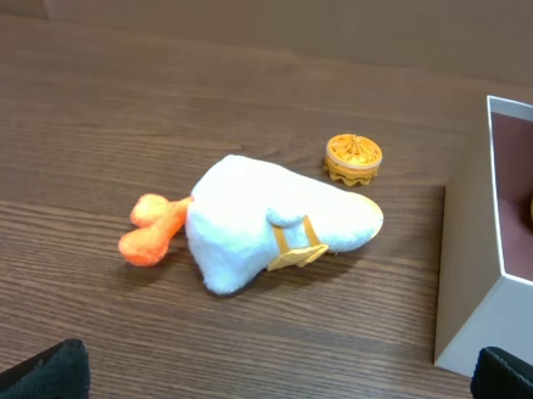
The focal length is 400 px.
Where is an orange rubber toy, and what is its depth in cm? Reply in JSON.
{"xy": [158, 217], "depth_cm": 25.3}
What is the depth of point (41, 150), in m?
0.36
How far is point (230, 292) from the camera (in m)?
0.26
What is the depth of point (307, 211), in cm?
23.9
